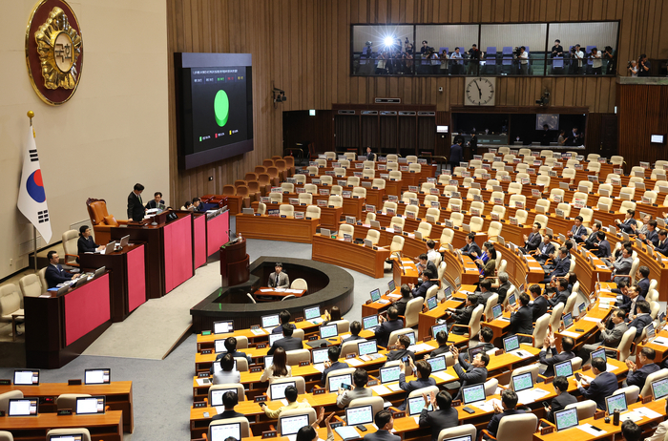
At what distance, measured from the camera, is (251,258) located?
641 inches

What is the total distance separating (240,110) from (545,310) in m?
14.3

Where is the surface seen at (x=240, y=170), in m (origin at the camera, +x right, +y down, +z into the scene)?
(-3.17, -1.69, 23.34)

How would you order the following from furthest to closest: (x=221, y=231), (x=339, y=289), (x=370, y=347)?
(x=221, y=231), (x=339, y=289), (x=370, y=347)

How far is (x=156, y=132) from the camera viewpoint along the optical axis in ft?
58.7

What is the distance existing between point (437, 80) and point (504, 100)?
271 cm

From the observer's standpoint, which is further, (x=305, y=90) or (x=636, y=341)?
(x=305, y=90)

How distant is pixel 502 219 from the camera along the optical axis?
16.8 metres

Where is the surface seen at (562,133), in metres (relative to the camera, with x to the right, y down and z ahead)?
(8.84, -3.38, 26.75)

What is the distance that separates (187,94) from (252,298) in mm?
8447

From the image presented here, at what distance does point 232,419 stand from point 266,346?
307 cm

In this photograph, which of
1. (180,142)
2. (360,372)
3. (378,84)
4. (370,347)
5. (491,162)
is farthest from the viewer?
(378,84)

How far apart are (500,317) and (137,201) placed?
276 inches

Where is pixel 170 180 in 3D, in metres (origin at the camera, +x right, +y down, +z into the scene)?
(-4.45, -1.08, 18.80)

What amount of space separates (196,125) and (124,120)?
3392 mm

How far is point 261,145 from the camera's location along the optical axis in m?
25.0

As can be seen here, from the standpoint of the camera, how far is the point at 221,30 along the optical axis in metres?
21.4

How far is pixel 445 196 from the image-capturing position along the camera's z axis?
19.2m

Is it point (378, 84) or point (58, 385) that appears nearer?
point (58, 385)

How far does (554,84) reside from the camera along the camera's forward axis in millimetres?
26281

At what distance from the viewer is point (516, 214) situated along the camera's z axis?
641 inches

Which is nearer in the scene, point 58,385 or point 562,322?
point 58,385

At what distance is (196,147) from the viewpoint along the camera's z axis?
19.7 meters
